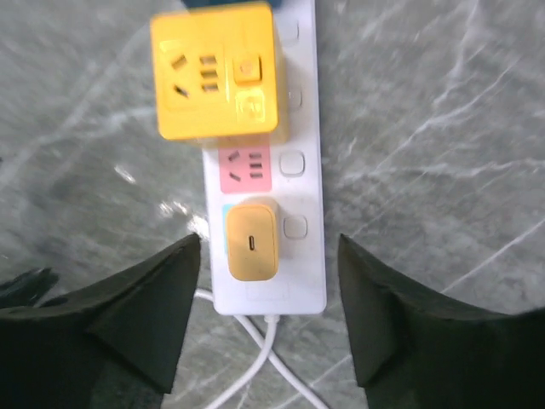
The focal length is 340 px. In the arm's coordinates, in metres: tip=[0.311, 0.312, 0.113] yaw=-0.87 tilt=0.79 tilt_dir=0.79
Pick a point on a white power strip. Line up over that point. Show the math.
White power strip: pixel (295, 291)
Going straight down, the gripper lands at: (275, 231)
Offset right in the image ≈ 0.009 m
Offset up in the image ≈ -0.048 m
Image right, in the arm's axes = (cos(yaw), sin(yaw)) = (cos(-0.87), sin(-0.87)) = (0.645, -0.764)
Image up, in the arm's axes = (-sin(yaw), cos(yaw)) = (0.764, 0.645)
Move = offset right · image right + offset up · image up = 0.009 · (0.645, -0.764) + (-0.048) · (0.764, 0.645) = (-0.031, -0.038) m
New position = tip + move = (0.311, 0.312) + (-0.031, -0.038) = (0.280, 0.274) m
Distance to move = √((-0.031)² + (-0.038)²) = 0.049 m
Lined up before moving (within 0.02 m)? 0.049 ≥ 0.02, so no
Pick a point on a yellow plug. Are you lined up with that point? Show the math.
Yellow plug: pixel (252, 221)
Going straight down, the gripper lands at: (275, 231)
Offset right in the image ≈ -0.013 m
Offset up in the image ≈ 0.005 m
Image right, in the arm's axes = (cos(yaw), sin(yaw)) = (cos(-0.87), sin(-0.87)) = (0.645, -0.764)
Image up, in the arm's axes = (-sin(yaw), cos(yaw)) = (0.764, 0.645)
Move = offset right · image right + offset up · image up = -0.013 · (0.645, -0.764) + 0.005 · (0.764, 0.645) = (-0.005, 0.013) m
New position = tip + move = (0.311, 0.312) + (-0.005, 0.013) = (0.306, 0.325) m
Distance to move = √((-0.005)² + 0.013²) = 0.014 m
Lined up (within 0.02 m)? 0.014 < 0.02, so yes
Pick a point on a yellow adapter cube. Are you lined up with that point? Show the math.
Yellow adapter cube: pixel (218, 57)
Going straight down, the gripper lands at: (275, 231)
Offset right in the image ≈ -0.024 m
Offset up in the image ≈ 0.085 m
Image right, in the arm's axes = (cos(yaw), sin(yaw)) = (cos(-0.87), sin(-0.87)) = (0.645, -0.764)
Image up, in the arm's axes = (-sin(yaw), cos(yaw)) = (0.764, 0.645)
Move = offset right · image right + offset up · image up = -0.024 · (0.645, -0.764) + 0.085 · (0.764, 0.645) = (0.049, 0.073) m
New position = tip + move = (0.311, 0.312) + (0.049, 0.073) = (0.360, 0.385) m
Distance to move = √(0.049² + 0.073²) = 0.088 m
Lined up (within 0.02 m)? 0.088 ≥ 0.02, so no
